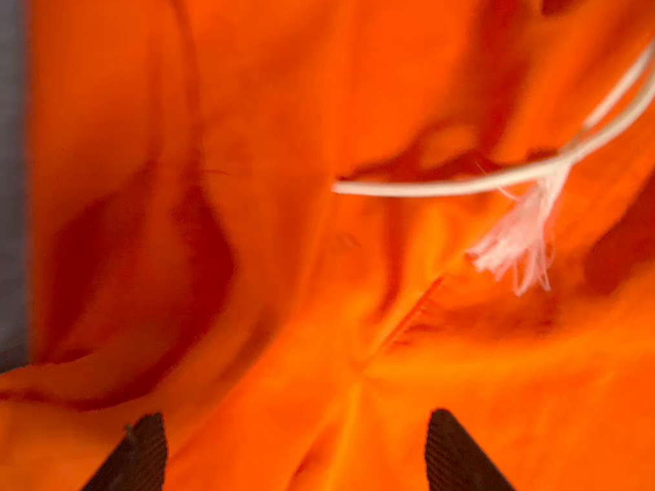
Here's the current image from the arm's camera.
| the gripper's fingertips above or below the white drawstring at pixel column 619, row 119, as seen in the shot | below |
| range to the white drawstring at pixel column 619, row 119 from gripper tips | 6.9 in |
